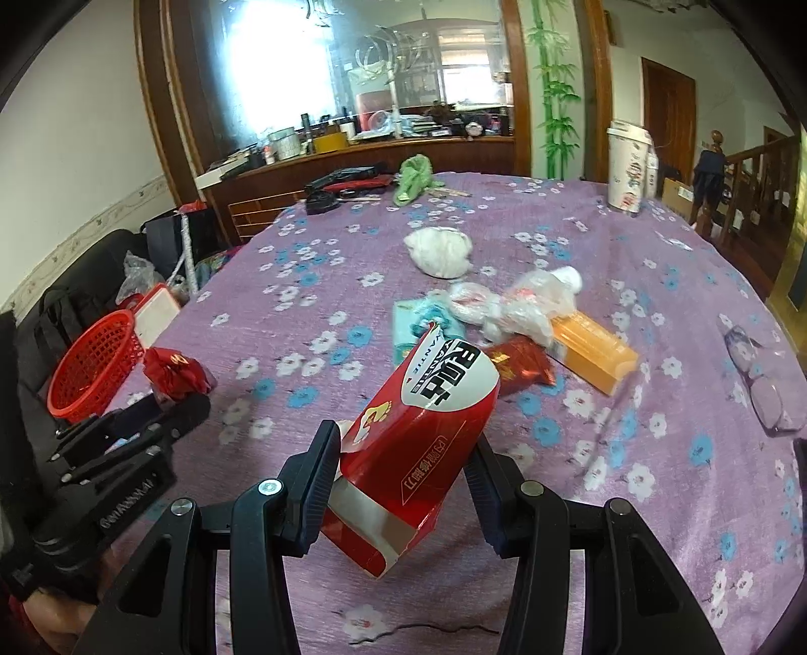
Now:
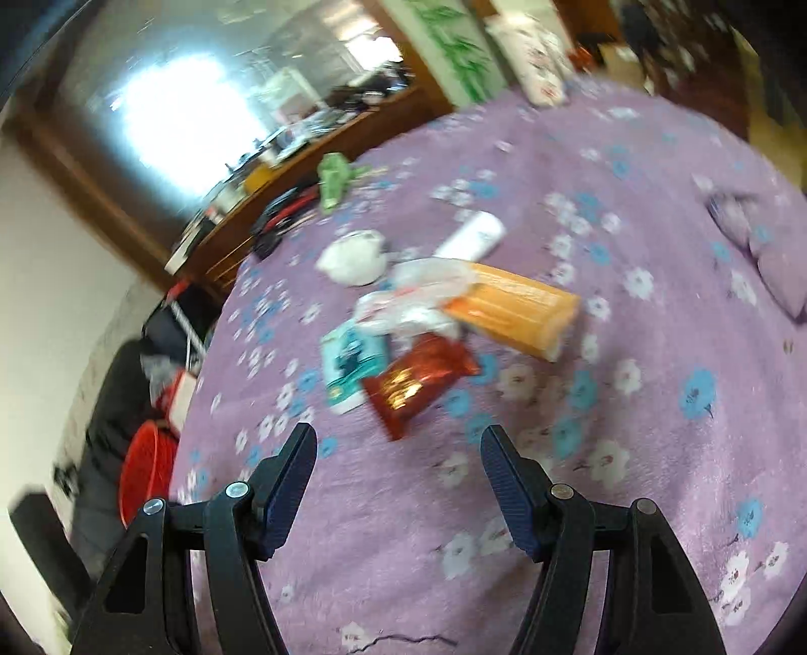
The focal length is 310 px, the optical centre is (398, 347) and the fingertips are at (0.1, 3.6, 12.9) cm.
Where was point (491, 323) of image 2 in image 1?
[579, 349]
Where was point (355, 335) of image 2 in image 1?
[441, 312]
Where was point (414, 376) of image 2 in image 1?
[510, 365]
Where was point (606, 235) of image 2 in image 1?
[653, 326]
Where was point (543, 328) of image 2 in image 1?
[616, 367]
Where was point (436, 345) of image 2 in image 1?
[529, 347]
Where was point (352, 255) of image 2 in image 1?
[444, 246]
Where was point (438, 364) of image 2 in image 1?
[530, 363]
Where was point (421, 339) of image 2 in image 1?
[516, 338]
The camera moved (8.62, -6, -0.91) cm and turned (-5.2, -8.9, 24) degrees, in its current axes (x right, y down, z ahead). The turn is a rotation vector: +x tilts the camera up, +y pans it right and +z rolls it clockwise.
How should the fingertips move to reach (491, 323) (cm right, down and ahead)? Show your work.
In image 1: (579, 349)
Lens distortion: too large to triangulate
Estimated depth ≈ 18.0 cm
Right of the camera ≈ 5.6 cm
Down from the camera ≈ -1.4 cm
From the fingertips = (right, down, depth) - fingertips = (5.6, -1.4, 18.0) - (0.1, 3.6, 12.9) = (5.5, -5.0, 5.1) cm
Between the fingers? no
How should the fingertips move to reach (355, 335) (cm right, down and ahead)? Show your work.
In image 1: (441, 312)
Lens distortion: small
Without the rotation = (441, 312) rotated by (5.2, 8.9, -24) degrees = (466, 257)
Parallax in x = 466 - 355 = 111 px
Pixels from centre = 466 - 398 = 68 px
Depth = (focal length × move right - pixels from centre × move ahead) / parallax = (310 × 8.62 - 68 × (-0.91)) / 111 = (2672.2 - (-61.88)) / 111 = 2734.08 / 111 = 24.6 cm
Right of the camera = (x - centre x) × depth / focal length = (355 - 398) × 24.6 / 310 = -3.4 cm
Down from the camera = (y - centre y) × depth / focal length = (335 - 347) × 24.6 / 310 = -1.0 cm
From the fingertips = (right, down, depth) - fingertips = (-3.4, -1.0, 24.6) - (0.1, 3.6, 12.9) = (-3.5, -4.6, 11.7) cm
Between the fingers? no
